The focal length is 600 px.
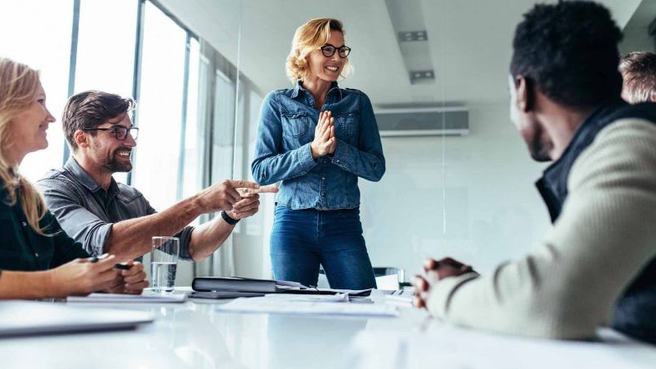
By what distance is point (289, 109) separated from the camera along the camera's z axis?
104 inches

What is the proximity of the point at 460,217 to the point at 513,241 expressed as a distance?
45 cm

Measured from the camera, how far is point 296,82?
9.03 feet

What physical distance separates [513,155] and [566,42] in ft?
13.2

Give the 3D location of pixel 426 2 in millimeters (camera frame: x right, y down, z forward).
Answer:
(793, -1474, 4829)

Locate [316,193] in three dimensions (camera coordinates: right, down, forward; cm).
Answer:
(-5, 4, 245)

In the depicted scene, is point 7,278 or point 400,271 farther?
point 400,271

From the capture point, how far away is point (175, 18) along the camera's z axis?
5.08 m

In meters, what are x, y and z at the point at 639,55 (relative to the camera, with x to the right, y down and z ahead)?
(1.15, -0.48, 2.21)

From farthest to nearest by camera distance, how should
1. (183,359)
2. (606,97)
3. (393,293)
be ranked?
(393,293) > (606,97) > (183,359)

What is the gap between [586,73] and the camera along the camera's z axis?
34.4 inches

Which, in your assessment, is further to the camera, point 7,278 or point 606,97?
point 7,278

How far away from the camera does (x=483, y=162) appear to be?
4.77m

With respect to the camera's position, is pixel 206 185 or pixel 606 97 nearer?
pixel 606 97

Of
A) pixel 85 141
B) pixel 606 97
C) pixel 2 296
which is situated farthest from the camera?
pixel 85 141

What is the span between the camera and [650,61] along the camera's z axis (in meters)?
2.14

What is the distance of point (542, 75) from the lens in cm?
90

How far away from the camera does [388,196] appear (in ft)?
16.2

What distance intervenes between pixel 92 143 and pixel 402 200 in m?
2.96

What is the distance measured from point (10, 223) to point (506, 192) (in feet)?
12.9

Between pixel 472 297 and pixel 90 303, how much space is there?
0.73 metres

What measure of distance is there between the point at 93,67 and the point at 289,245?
8.42ft

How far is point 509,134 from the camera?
476 cm
